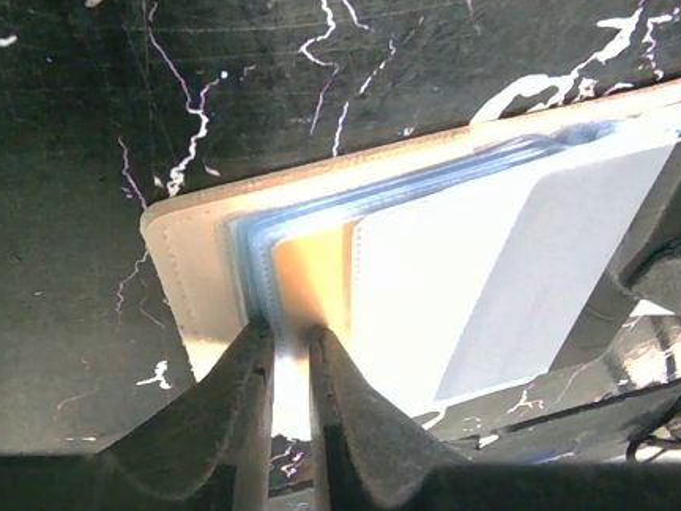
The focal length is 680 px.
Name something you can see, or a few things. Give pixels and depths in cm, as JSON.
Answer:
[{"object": "thin light blue rectangular card", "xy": [462, 273], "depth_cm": 14.8}]

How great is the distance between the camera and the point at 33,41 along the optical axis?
7.8 centimetres

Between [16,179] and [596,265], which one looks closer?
[16,179]

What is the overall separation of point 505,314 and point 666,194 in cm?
4.5

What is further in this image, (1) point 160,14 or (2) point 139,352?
(2) point 139,352

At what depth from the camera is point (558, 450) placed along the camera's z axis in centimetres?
41.1

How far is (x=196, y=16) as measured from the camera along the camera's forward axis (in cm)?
8.3

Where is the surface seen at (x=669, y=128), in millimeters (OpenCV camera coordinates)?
(62, -24, 132)

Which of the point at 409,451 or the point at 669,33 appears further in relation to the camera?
the point at 669,33

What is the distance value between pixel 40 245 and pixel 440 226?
72mm

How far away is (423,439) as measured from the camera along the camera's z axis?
8.6 cm

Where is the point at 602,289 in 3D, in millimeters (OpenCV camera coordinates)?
(67, 9, 179)

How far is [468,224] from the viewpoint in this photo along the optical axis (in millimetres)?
135

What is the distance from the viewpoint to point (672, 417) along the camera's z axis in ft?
1.351

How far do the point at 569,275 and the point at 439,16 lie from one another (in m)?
0.089

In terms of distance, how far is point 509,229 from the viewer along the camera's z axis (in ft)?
0.463

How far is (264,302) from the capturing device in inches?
5.25

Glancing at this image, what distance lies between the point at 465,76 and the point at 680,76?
0.047 metres
